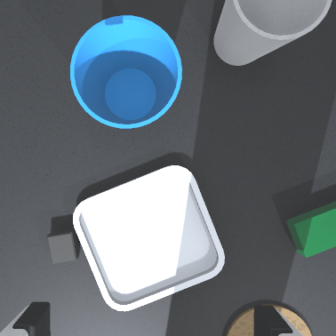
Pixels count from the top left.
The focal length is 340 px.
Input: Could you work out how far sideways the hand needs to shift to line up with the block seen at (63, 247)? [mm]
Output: 86 millimeters to the left
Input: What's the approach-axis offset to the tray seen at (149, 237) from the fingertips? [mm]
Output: 207 millimeters
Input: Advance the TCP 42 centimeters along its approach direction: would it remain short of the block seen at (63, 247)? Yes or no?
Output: No
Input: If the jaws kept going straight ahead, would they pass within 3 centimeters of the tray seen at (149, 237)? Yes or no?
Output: Yes
